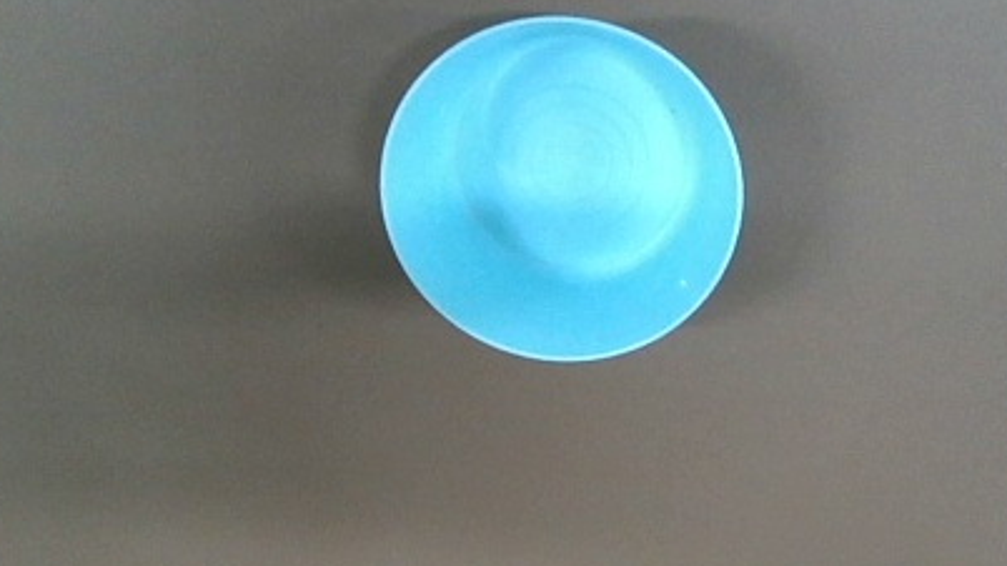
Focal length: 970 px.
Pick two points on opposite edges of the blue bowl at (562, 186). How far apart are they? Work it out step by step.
True size ≈ 12.2 cm
Opposite edges: (379, 189), (745, 189)
Size in pixels = 745 - 379 = 366 px
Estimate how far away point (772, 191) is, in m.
0.364
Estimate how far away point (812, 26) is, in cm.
33.9
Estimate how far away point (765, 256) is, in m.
0.374
